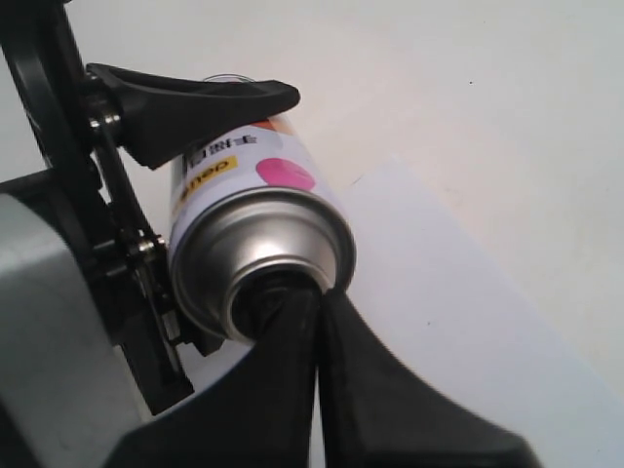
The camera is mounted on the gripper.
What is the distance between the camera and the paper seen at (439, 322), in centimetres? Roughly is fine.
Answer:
27 cm
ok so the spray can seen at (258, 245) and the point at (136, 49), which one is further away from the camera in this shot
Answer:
The point at (136, 49)
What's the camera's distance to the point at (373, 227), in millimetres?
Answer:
322 mm
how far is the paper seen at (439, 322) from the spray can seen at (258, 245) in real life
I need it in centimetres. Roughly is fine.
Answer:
17 cm
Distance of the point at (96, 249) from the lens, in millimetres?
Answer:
157 mm
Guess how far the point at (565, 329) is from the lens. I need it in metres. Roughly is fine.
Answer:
0.25 m
